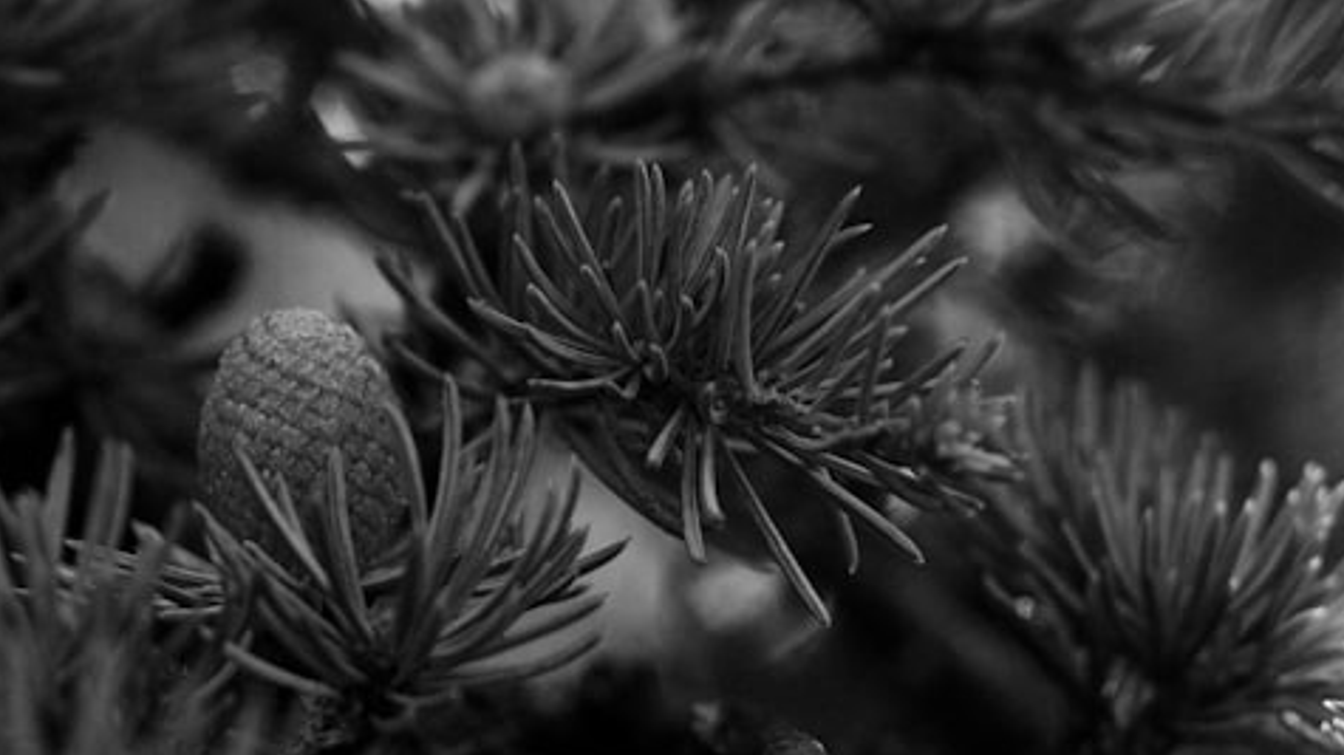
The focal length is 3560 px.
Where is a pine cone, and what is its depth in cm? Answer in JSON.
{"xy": [304, 428], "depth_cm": 36.6}
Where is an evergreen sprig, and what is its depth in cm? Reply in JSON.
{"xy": [725, 360], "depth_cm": 36.9}
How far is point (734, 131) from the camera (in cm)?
45.5
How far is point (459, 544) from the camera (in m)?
0.352
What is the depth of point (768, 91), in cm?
45.4
